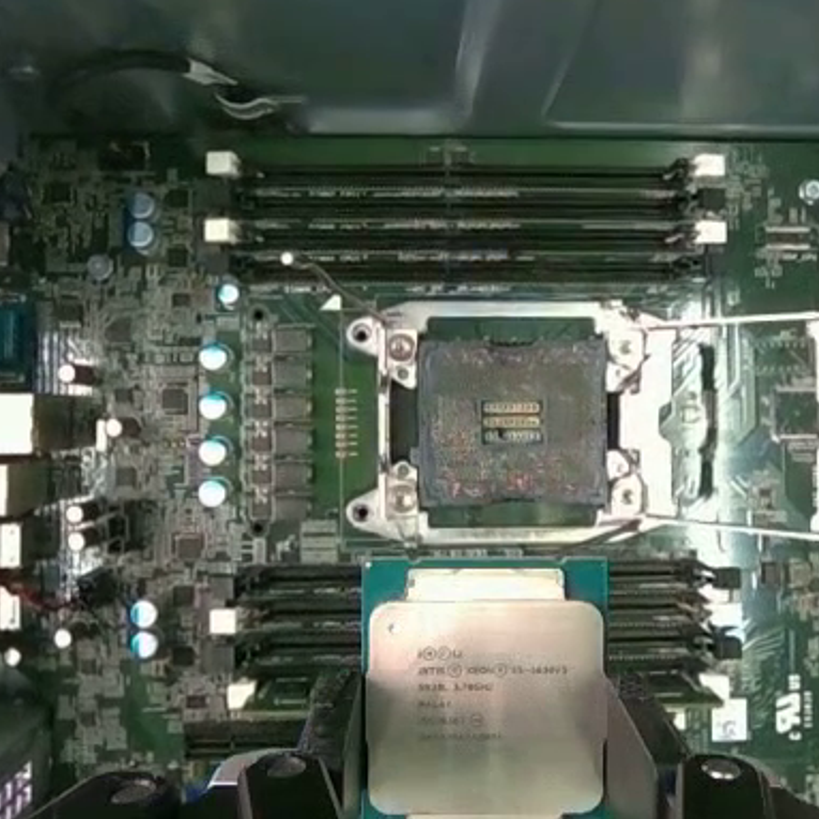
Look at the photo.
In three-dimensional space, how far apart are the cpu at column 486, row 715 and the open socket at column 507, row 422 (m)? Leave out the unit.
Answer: 0.123
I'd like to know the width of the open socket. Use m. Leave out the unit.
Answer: 0.086
